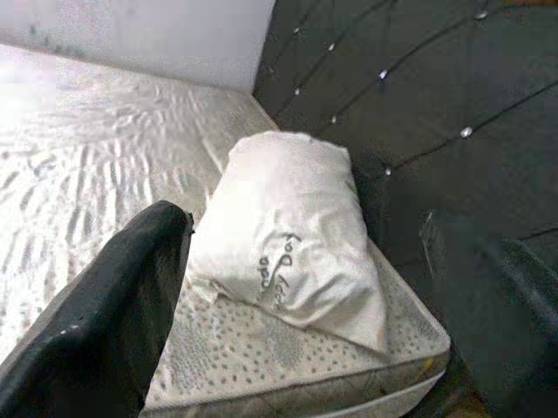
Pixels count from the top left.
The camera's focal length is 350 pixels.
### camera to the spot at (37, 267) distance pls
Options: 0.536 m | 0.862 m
0.536 m

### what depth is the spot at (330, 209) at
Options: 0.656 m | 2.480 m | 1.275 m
0.656 m

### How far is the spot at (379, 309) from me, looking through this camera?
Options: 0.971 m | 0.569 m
0.569 m

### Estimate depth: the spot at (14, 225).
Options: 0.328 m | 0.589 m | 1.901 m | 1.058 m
0.589 m

